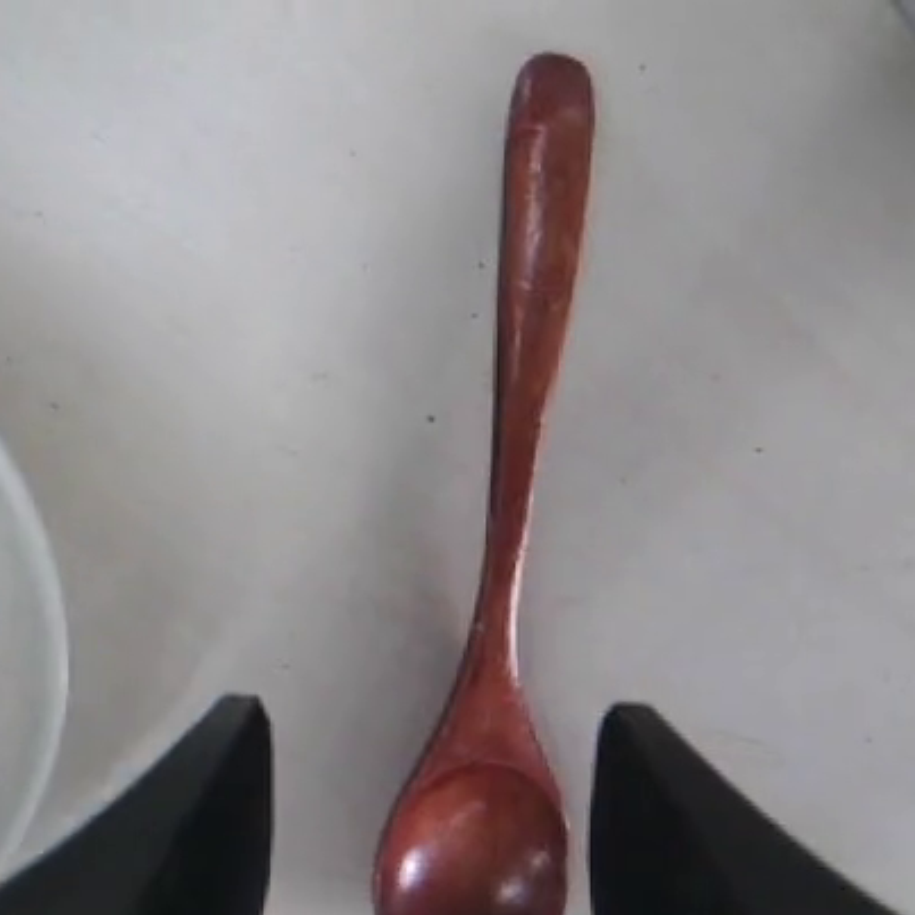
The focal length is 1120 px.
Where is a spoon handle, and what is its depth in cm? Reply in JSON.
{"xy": [550, 119], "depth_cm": 19.9}
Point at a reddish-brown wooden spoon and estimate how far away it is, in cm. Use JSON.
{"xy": [468, 891], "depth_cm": 20.4}
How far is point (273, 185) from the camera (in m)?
0.20
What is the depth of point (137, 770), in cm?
22.6
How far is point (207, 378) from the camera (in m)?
0.21
